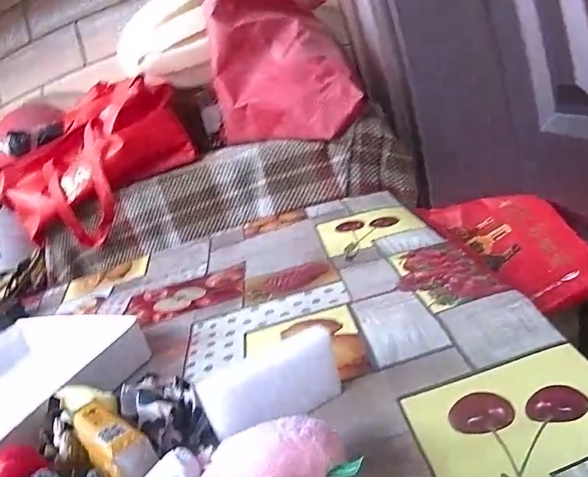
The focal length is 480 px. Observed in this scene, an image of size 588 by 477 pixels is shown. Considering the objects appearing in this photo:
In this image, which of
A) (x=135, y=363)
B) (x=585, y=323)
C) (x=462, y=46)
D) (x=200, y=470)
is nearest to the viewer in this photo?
(x=200, y=470)

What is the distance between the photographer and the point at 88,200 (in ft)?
2.875

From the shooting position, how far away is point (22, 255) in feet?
3.308

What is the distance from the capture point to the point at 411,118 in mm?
856

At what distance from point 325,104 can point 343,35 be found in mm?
370

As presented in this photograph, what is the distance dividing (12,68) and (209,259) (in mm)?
947

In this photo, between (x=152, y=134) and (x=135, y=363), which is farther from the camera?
(x=152, y=134)

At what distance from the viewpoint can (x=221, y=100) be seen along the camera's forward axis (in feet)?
2.845

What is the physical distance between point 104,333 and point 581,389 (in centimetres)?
42.4

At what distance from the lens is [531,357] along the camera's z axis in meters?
0.287

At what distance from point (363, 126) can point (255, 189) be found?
0.224 meters

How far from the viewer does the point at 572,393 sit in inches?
9.42

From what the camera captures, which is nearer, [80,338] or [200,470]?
[200,470]

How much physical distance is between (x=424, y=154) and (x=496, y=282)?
1.636ft

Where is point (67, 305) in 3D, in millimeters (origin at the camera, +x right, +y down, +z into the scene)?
(-359, 91, 702)

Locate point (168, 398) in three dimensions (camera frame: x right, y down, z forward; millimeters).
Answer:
(-86, 107, 307)

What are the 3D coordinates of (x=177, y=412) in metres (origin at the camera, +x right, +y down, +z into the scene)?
(-0.078, 0.113, 0.298)

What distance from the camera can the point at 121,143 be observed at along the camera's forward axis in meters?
0.847

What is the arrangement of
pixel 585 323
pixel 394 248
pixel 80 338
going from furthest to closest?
pixel 585 323 > pixel 394 248 > pixel 80 338

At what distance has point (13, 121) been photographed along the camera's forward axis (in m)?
0.970

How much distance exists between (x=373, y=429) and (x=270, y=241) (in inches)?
16.97

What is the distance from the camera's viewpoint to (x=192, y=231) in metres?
0.911

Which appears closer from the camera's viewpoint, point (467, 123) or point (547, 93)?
point (547, 93)
